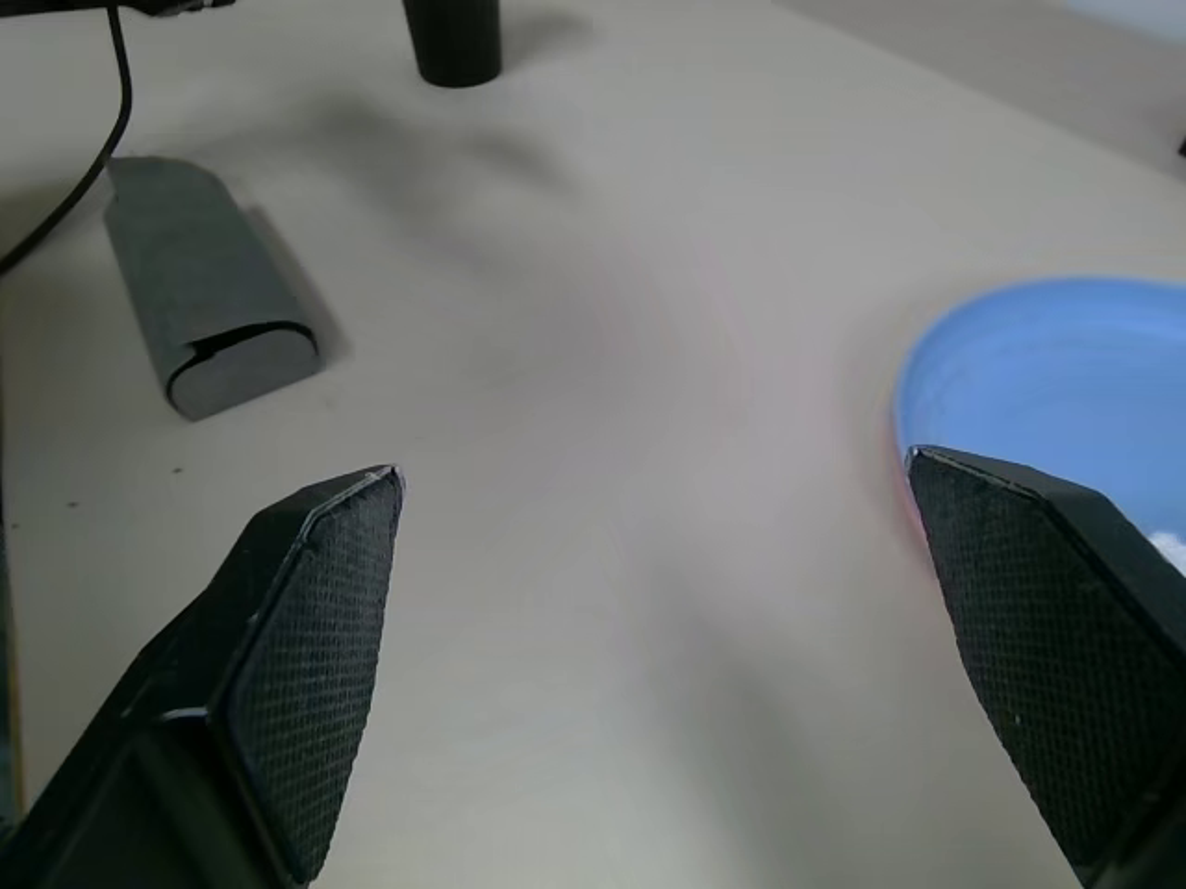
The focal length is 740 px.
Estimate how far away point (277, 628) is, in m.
0.063
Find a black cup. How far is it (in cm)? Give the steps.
Position in the image: (454, 32)
Endpoints: (414, 44), (501, 44)
Size in pixels = 501 - 414 = 87 px
Real size ~ 6.0 cm
Depth = focal length * real size / size in pixels = 740 * 6.0 / 87 = 51.0 cm
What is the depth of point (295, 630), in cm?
6.6
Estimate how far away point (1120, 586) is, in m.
0.063
